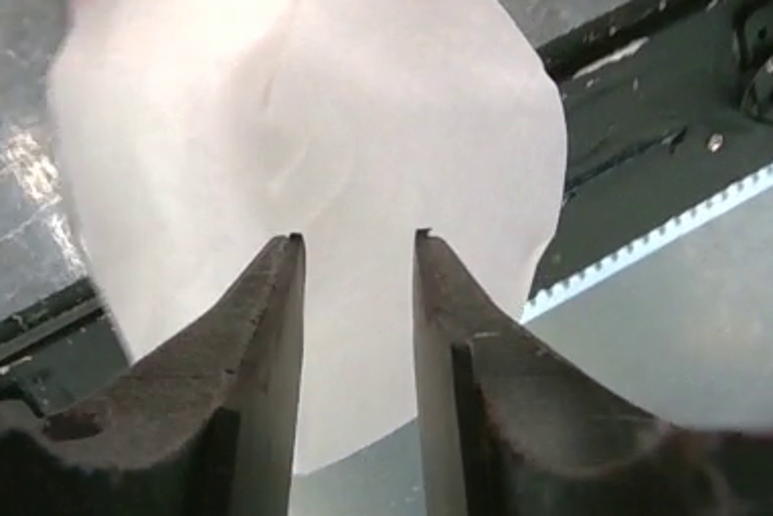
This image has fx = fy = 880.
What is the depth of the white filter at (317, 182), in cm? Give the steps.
Real size ≈ 9.5 cm
Edge pixels: (78, 235), (562, 128)
Size in the image = √((562 − 78)² + (235 − 128)²) = 496 px
Distance from the camera = focal length × real size / size in the image = 880 × 9.5 / 496 = 16.9 cm
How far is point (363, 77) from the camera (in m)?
0.16
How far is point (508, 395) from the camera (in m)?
0.08
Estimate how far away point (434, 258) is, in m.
0.13
